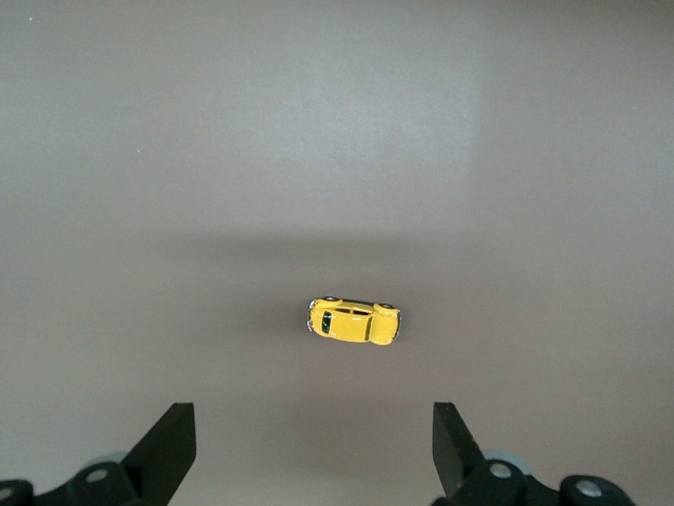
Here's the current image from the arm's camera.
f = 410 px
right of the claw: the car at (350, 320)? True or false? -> True.
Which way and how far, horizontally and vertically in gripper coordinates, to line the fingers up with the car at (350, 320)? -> Right 2.1 cm; down 3.7 cm.
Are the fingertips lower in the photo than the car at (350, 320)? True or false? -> True.
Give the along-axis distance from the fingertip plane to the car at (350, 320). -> 30.2 cm.
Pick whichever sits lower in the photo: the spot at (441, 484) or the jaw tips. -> The spot at (441, 484).
